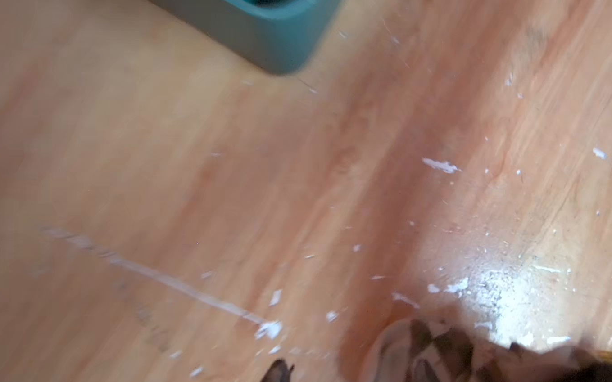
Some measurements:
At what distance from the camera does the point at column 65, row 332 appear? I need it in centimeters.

roughly 23 centimeters

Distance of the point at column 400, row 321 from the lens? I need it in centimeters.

roughly 22 centimeters

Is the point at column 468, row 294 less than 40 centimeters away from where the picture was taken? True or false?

true

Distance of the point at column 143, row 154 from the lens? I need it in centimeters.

roughly 25 centimeters

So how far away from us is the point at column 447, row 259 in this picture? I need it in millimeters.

roughly 222 millimeters

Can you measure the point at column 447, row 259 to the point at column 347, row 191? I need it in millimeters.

roughly 92 millimeters

